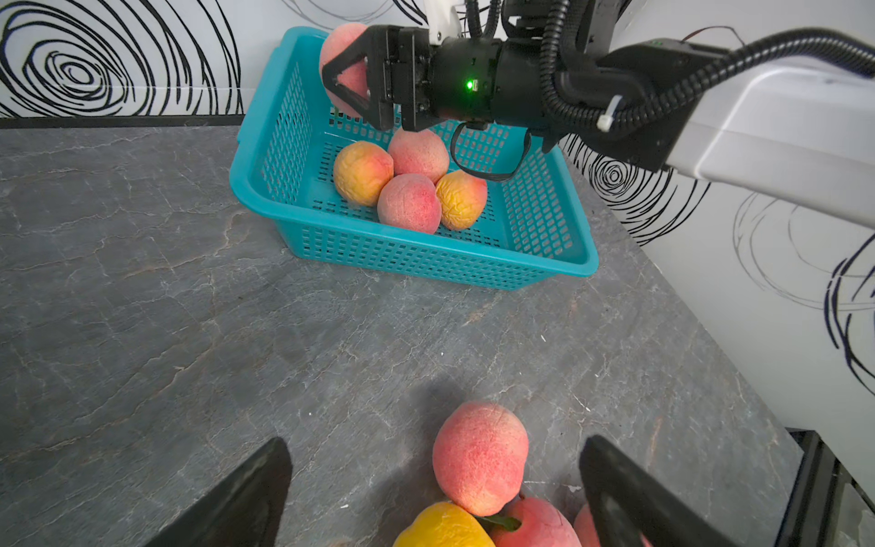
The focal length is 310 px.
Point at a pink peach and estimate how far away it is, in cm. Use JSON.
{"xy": [481, 443], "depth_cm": 23.1}
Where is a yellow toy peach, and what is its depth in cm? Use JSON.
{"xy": [362, 162], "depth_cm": 33.6}
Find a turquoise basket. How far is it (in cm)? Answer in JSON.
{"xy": [527, 242], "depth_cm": 41.6}
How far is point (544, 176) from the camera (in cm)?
41.5
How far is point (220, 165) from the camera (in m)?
0.34
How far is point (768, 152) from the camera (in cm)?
15.8
